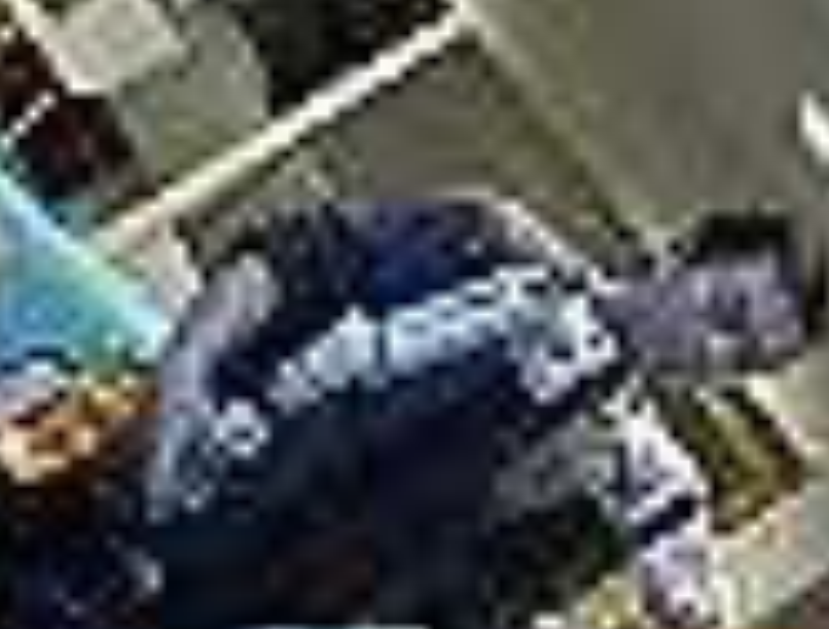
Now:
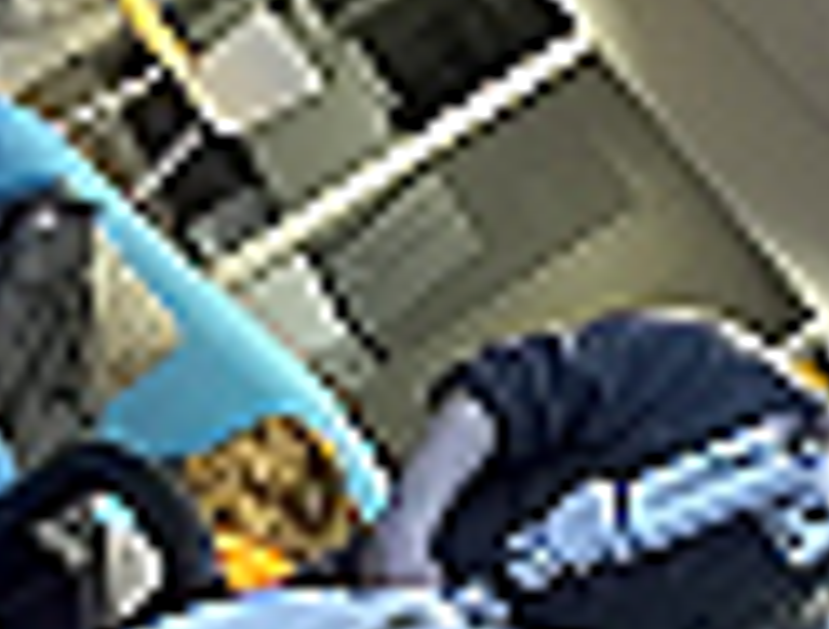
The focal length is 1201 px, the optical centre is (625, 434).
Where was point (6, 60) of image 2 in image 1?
out of view
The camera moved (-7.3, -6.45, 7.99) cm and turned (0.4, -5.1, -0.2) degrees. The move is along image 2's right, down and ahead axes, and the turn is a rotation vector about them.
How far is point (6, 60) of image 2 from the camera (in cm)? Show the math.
In image 1: out of view, so can't triangulate
Depth: about 334.2 cm
